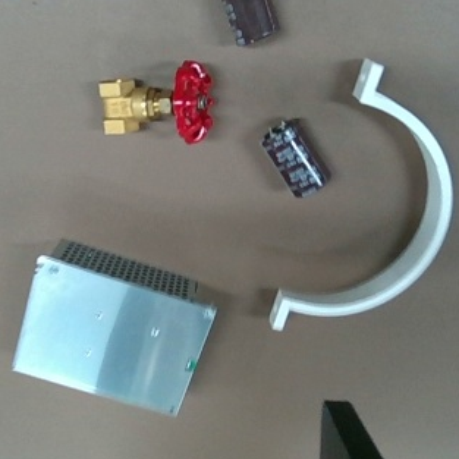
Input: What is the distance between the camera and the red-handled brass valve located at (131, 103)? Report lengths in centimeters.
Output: 36.9 centimeters
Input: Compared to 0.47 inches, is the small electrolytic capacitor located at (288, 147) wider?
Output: Yes
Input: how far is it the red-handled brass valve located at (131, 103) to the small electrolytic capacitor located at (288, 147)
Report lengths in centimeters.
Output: 10.7 centimeters
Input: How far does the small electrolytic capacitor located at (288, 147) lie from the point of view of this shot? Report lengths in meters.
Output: 0.375 meters
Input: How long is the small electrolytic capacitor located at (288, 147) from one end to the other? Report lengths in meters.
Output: 0.051 meters
